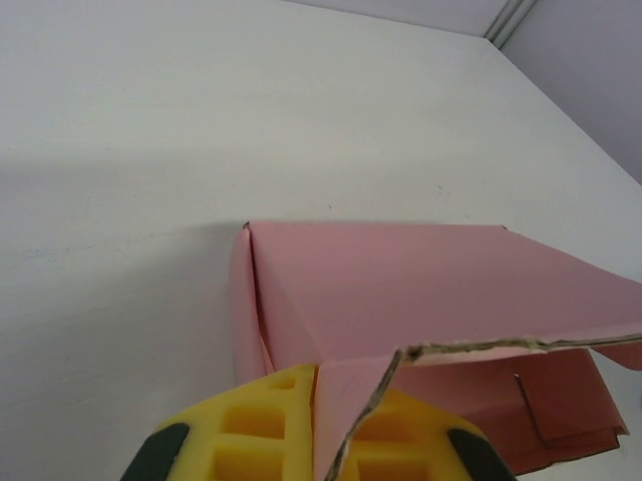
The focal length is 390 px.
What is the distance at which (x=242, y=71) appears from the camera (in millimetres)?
304

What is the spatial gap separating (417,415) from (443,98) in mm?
404

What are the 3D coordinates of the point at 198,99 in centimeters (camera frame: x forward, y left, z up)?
(26.5, 8.1, 9.5)

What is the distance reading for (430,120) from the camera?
1.218 feet

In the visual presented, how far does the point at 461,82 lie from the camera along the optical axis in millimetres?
456

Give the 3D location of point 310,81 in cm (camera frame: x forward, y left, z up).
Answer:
(33.2, 0.6, 13.4)

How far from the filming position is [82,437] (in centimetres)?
13.5

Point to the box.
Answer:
[401,291]

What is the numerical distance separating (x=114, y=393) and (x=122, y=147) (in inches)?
5.24

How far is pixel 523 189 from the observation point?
359 millimetres

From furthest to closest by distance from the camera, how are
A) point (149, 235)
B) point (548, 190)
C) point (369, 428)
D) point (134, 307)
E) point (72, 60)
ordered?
point (548, 190), point (72, 60), point (149, 235), point (134, 307), point (369, 428)

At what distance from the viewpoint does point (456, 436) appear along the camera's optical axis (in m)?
0.061

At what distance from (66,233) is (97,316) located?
0.044m

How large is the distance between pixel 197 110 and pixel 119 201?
9.2 cm

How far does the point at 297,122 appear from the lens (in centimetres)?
29.0

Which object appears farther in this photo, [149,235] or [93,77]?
[93,77]

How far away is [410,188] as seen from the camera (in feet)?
0.966

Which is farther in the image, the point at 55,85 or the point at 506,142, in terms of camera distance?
the point at 506,142
